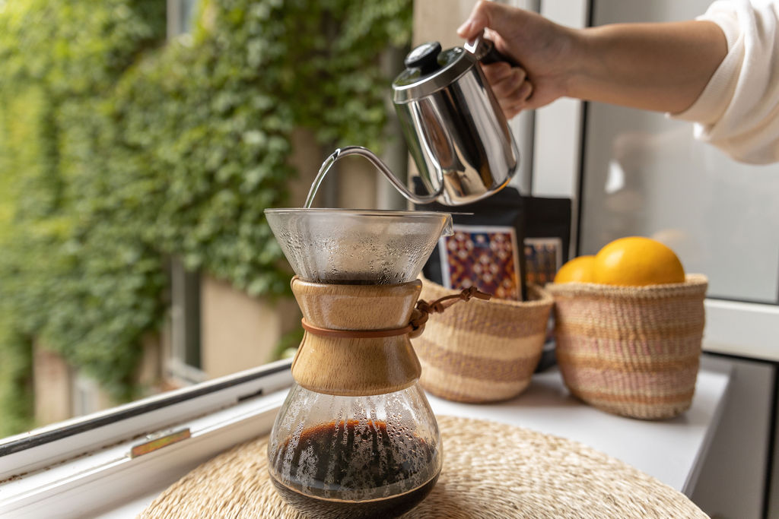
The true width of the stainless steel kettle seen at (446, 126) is eleven centimetres.
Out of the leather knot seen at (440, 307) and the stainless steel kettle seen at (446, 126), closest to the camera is the leather knot.
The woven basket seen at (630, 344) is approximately fifteen centimetres in width.
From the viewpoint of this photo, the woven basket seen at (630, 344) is sixty-five centimetres away.
